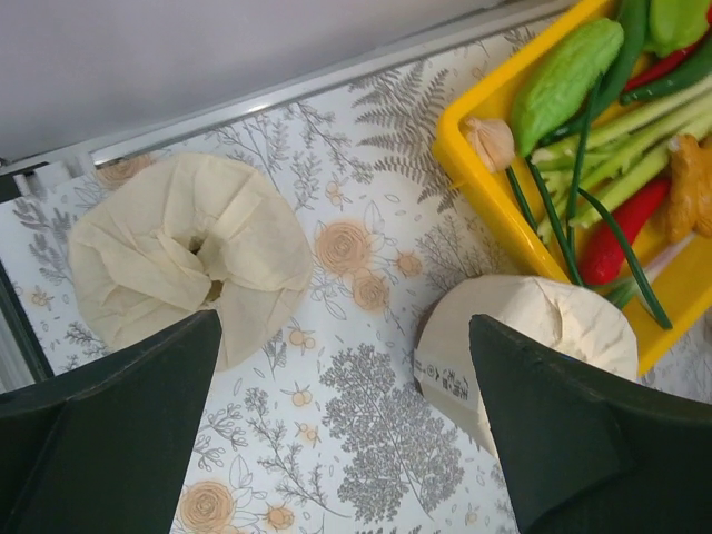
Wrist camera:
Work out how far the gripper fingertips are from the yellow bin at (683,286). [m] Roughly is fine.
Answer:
0.34 m.
